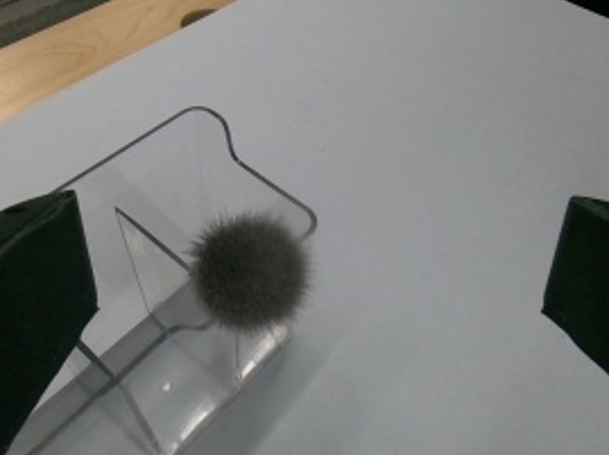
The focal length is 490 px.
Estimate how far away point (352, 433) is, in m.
0.213
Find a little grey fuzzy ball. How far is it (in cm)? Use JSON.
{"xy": [250, 268], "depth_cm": 10.6}
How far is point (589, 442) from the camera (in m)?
0.218
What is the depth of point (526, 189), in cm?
30.6
